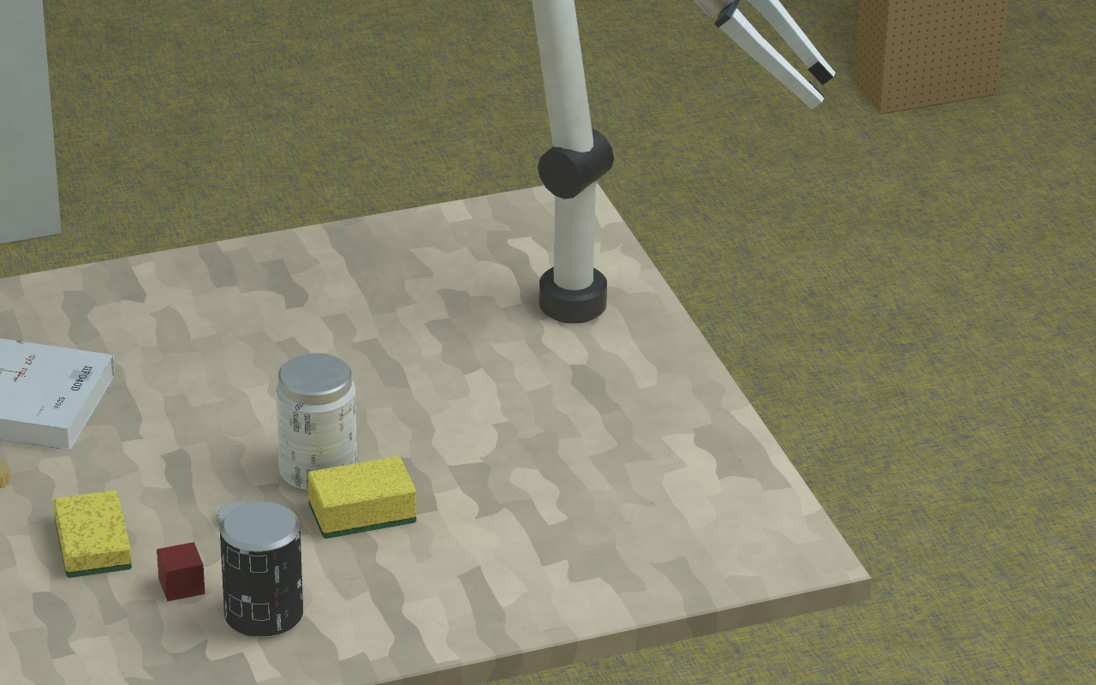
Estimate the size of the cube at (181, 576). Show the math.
Physical size ≈ 4.9 cm
Opposite edges: (175, 546), (186, 597)
Apparent size = √((186 − 175)² + (597 − 546)²) = 52 px
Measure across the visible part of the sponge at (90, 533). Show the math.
Physical size ≈ 6.3 cm
Opposite edges: (59, 538), (125, 529)
Apparent size = √((125 − 59)² + (538 − 529)²) = 67 px
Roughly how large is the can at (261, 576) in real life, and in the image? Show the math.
Physical size ≈ 12.6 cm
Opposite edges: (259, 501), (263, 637)
Apparent size = √((263 − 259)² + (637 − 501)²) = 136 px
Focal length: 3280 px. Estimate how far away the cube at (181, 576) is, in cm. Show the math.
Depth = focal length × physical size / apparent size = 3280 × 4.9 / 52 = 309.1 cm
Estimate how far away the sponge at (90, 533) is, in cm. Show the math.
Depth = focal length × physical size / apparent size = 3280 × 6.3 / 67 = 308.4 cm
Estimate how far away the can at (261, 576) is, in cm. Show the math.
Depth = focal length × physical size / apparent size = 3280 × 12.6 / 136 = 303.9 cm
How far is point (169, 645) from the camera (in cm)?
305.0
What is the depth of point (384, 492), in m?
3.18
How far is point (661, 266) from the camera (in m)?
4.94
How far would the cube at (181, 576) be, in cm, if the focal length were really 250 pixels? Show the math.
Depth = focal length × physical size / apparent size = 250 × 4.9 / 52 = 23.6 cm
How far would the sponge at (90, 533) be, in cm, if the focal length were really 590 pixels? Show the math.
Depth = focal length × physical size / apparent size = 590 × 6.3 / 67 = 55.5 cm
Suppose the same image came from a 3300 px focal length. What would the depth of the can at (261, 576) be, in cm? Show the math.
Depth = focal length × physical size / apparent size = 3300 × 12.6 / 136 = 305.7 cm
